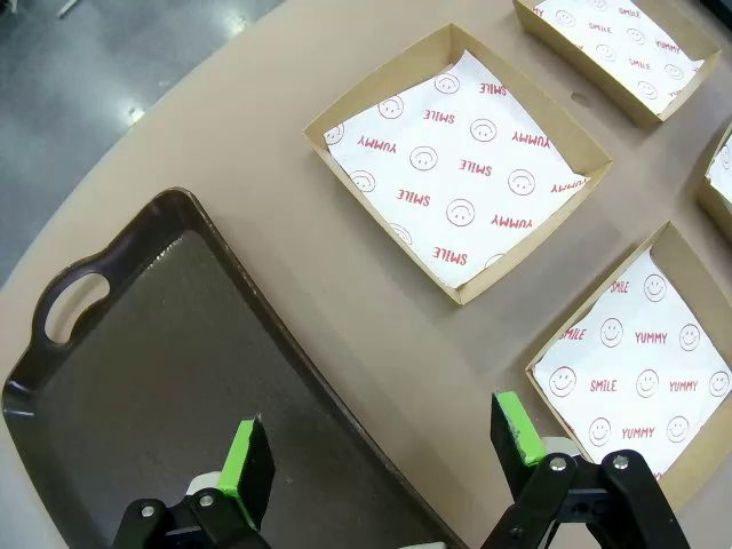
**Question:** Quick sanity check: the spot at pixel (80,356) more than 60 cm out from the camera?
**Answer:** no

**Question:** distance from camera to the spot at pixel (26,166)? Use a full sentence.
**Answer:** Seen from the camera, the spot at pixel (26,166) lies at a depth of 109.2 cm.

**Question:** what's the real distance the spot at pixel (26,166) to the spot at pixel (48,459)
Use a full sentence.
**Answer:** The actual distance between the spot at pixel (26,166) and the spot at pixel (48,459) is close to 137.8 cm.

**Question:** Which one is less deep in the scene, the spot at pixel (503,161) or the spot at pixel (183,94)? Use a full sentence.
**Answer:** Checking the spot at pixel (503,161) against the spot at pixel (183,94), the one with less depth is the spot at pixel (503,161).

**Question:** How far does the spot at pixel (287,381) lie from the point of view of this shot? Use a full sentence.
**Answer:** The distance between the camera and the spot at pixel (287,381) comes out to 24.4 cm.

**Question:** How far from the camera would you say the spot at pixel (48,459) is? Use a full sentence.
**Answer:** Along the camera's viewing axis, the spot at pixel (48,459) is 26.2 cm out.

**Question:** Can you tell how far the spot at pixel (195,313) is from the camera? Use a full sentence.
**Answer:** Looking through the camera, the spot at pixel (195,313) is about 26.0 cm away.

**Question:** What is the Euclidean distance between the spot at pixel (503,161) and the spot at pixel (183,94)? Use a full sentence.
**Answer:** distance from the spot at pixel (503,161) to the spot at pixel (183,94) is roughly 25.8 cm

